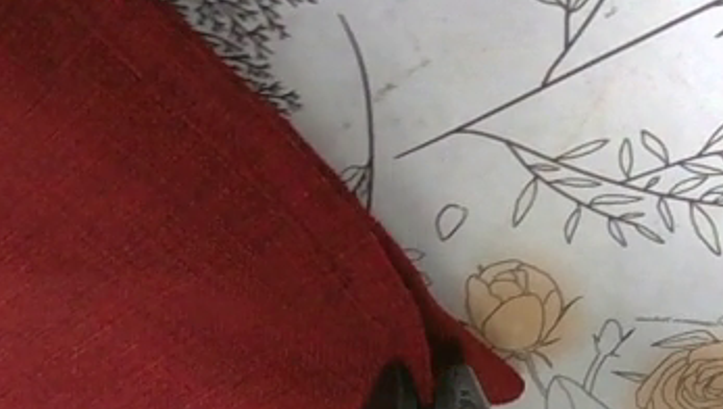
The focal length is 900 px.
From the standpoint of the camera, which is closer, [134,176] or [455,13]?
[455,13]

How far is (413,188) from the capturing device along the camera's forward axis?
0.452ft

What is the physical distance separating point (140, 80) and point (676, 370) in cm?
9.8

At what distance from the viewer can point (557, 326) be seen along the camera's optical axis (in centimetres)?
14.7

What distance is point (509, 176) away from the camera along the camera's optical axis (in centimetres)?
13.3

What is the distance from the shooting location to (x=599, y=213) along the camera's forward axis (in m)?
0.13

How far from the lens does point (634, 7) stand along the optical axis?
0.12m

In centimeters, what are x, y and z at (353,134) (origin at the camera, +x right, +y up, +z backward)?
(-0.1, 1.0, -13.4)

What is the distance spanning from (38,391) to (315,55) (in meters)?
0.09

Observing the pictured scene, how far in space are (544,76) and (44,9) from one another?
2.79 inches

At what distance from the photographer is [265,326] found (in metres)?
0.16

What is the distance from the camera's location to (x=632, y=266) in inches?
5.44

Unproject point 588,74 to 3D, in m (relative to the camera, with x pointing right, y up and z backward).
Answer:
(0.031, 0.018, -0.122)

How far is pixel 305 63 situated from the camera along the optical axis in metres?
0.13

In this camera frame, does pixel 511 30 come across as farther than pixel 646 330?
No

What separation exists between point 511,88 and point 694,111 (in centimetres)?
2.6

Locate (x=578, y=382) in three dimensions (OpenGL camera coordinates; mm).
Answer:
(38, -31, -154)

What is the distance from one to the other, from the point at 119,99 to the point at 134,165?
0.45 inches

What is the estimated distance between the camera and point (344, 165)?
0.451ft

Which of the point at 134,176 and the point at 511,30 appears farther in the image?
the point at 134,176
